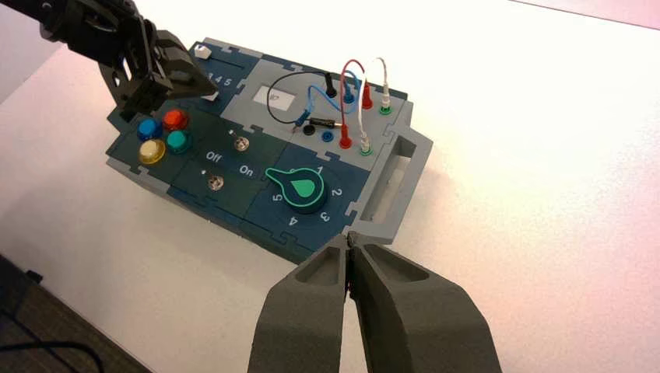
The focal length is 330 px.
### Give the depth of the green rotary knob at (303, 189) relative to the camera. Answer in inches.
12.7 inches

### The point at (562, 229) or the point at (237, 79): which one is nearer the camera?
the point at (562, 229)

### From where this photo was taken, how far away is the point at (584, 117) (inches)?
16.1 inches

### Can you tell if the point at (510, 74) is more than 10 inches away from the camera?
yes

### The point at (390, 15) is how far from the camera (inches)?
21.0 inches

